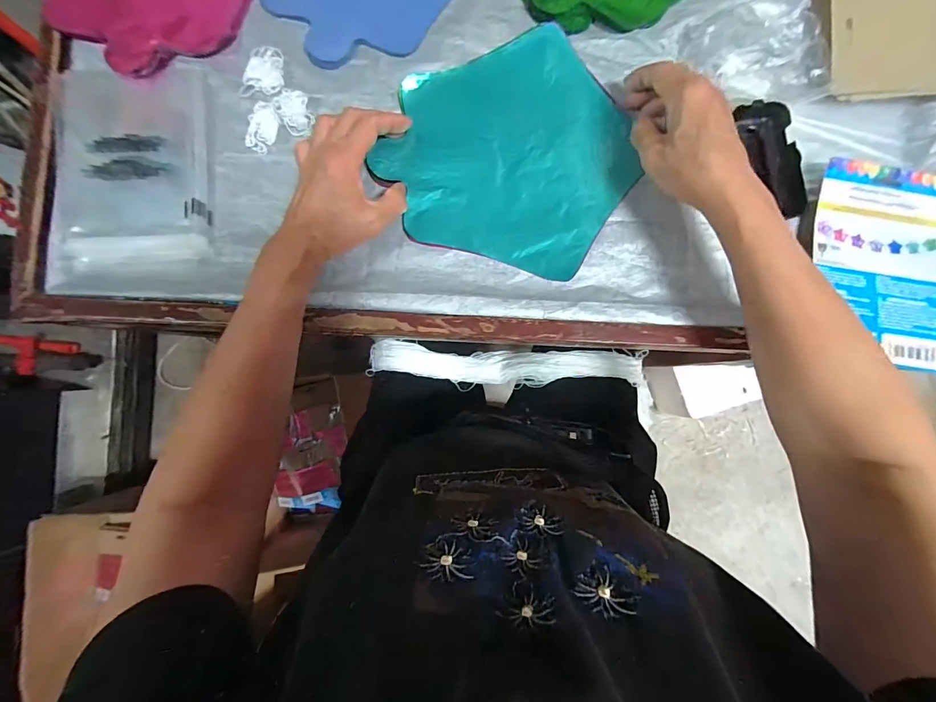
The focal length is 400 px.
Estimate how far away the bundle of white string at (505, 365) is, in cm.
57.9
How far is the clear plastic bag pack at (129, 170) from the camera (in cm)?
38.9
